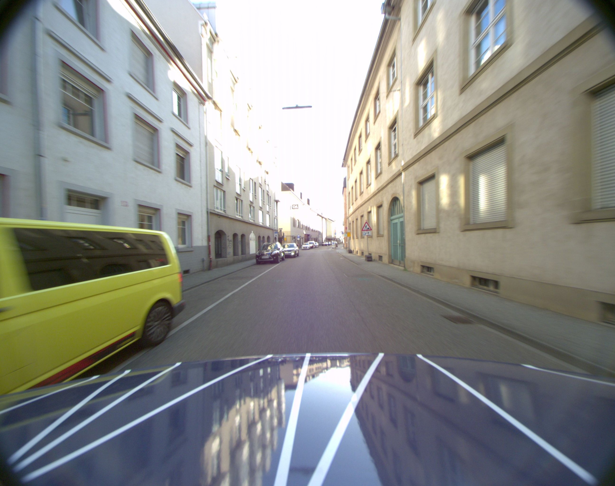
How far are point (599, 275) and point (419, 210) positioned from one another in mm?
6010

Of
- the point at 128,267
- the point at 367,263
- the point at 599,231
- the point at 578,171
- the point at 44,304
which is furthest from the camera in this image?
the point at 367,263

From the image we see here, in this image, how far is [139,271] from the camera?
10.7 ft

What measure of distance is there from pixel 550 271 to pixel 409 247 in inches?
234

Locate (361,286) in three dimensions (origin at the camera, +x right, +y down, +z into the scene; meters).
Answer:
(2.03, 1.56, 8.23)

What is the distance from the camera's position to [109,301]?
8.75ft

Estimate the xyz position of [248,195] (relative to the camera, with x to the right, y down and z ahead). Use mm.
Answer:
(-5523, -4483, 19627)

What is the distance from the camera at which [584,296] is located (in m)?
3.70

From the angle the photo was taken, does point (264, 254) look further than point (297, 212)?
No

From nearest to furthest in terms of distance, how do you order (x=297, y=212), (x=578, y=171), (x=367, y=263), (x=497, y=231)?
(x=578, y=171)
(x=497, y=231)
(x=367, y=263)
(x=297, y=212)

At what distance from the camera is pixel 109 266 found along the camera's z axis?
278 centimetres

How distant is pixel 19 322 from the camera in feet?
6.02

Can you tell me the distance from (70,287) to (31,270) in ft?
1.14

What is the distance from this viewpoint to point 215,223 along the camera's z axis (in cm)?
1330

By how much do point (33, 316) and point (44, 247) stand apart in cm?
70

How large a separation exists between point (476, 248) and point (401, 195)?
221 inches

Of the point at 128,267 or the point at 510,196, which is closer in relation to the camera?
the point at 128,267

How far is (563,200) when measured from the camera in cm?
397

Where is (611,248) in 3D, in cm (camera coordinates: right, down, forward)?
(473, 4, 337)

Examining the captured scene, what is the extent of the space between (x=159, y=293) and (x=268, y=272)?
9.03 metres

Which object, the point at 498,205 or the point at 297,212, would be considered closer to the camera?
the point at 498,205

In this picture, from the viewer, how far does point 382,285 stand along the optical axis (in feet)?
27.3

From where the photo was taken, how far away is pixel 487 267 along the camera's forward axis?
573 cm
